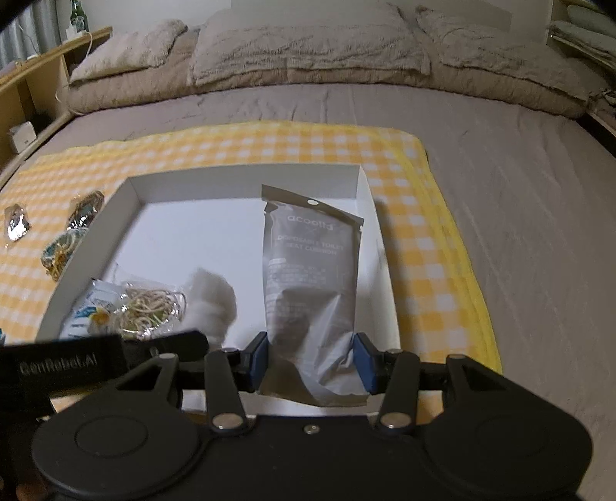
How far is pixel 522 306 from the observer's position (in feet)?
0.825

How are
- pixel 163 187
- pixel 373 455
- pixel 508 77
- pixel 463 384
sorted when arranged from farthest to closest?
pixel 508 77 > pixel 163 187 > pixel 463 384 > pixel 373 455

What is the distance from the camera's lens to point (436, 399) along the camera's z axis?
18.4 cm

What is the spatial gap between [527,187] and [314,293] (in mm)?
473

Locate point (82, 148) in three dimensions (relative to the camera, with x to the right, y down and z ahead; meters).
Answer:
(-0.576, -0.293, 0.487)

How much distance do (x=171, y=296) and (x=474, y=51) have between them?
3.301 feet

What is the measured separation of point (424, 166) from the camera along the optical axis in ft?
1.342

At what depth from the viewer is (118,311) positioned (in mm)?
231

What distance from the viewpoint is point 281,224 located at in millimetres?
147

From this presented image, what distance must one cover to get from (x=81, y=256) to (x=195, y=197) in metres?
0.169

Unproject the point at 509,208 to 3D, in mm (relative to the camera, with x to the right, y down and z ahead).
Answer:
(292, -89, 352)

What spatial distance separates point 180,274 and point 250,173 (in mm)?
147

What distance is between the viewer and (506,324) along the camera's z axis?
0.790 ft

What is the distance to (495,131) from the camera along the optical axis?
0.521 metres

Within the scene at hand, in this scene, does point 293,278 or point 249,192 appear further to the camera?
point 249,192

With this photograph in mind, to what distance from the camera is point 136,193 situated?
337 millimetres

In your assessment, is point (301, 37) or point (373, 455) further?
point (301, 37)
